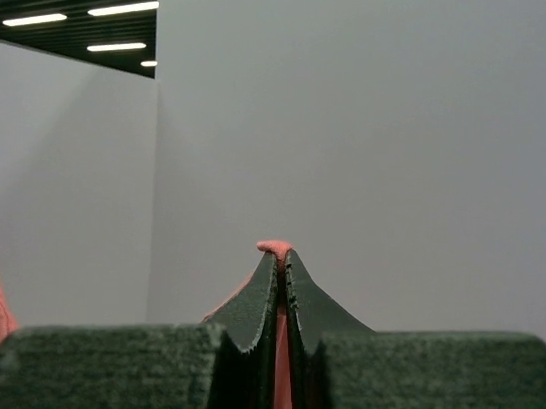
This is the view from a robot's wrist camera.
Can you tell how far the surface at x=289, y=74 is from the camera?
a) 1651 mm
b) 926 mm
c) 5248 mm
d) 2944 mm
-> b
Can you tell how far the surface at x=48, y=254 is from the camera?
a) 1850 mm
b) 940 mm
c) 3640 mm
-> b
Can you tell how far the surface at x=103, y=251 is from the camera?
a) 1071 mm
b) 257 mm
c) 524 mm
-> a
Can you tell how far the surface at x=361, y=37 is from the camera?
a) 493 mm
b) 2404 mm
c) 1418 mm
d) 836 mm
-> d
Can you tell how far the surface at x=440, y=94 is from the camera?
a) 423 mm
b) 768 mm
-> b
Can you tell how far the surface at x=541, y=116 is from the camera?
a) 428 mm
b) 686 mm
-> b
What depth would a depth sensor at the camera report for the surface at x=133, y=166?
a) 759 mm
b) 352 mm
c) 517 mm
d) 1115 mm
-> d
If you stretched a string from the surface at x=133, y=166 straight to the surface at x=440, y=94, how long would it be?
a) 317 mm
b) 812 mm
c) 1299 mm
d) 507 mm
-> b
